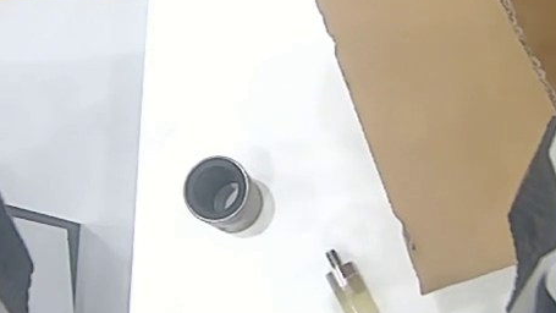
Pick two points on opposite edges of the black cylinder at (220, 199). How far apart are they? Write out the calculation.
True span ~ 4.8 cm
Endpoints: (202, 220), (246, 172)
Apparent span = sqrt((246 - 202)**2 + (220 - 172)**2) = 65 px
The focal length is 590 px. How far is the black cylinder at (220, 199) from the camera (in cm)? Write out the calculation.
Distance = focal length * true span / apparent span = 590 * 4.8 / 65 = 43.6 cm
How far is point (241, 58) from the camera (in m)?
0.554
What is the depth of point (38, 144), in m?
1.207
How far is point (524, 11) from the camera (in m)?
0.528
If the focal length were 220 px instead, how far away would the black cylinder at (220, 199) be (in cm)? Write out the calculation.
Distance = focal length * true span / apparent span = 220 * 4.8 / 65 = 16.2 cm
